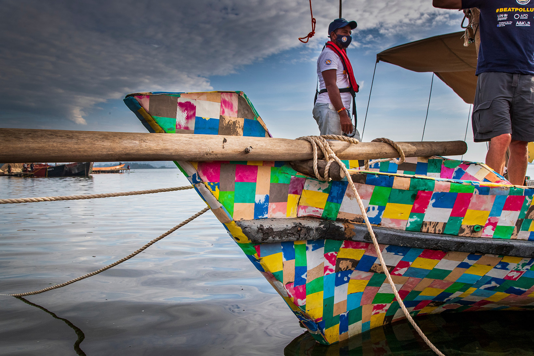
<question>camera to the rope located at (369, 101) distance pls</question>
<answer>The rope located at (369, 101) sits 4.62 m from the camera.</answer>
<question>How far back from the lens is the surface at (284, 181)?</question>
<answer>The z-distance from the camera to the surface at (284, 181) is 1.47 m.</answer>
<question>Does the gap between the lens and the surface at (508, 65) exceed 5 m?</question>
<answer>no</answer>
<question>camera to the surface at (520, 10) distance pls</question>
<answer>The distance from the camera to the surface at (520, 10) comes out to 2.09 m.</answer>
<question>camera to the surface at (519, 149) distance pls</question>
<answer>The image puts the surface at (519, 149) at a depth of 2.19 m.</answer>
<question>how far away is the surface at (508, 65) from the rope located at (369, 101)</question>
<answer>A string stretched from the rope located at (369, 101) to the surface at (508, 65) would measure 2.57 m.</answer>
